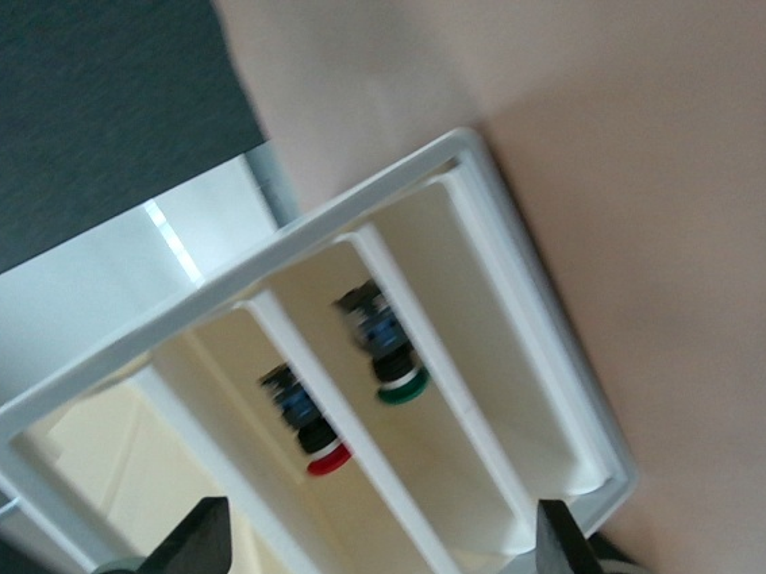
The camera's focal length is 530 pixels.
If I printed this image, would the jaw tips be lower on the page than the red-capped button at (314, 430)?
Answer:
Yes.
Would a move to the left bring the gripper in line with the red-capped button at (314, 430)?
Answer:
Yes.
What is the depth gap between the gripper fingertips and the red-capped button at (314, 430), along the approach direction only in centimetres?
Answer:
18.4 centimeters.
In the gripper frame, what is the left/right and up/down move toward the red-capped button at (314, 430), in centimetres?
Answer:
Left: 5.8 centimeters, down: 2.1 centimeters.
